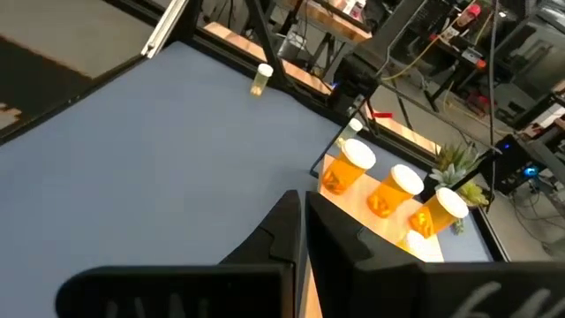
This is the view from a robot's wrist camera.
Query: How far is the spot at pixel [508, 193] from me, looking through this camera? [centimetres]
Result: It's 309.1 cm away.
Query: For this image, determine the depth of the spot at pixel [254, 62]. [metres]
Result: Looks like 0.625 m.
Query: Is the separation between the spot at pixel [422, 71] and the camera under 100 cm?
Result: no
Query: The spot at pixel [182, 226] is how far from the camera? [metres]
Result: Roughly 0.309 m from the viewpoint.
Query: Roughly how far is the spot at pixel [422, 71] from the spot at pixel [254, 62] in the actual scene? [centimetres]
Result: roughly 362.3 cm
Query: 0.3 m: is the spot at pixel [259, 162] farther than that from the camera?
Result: yes
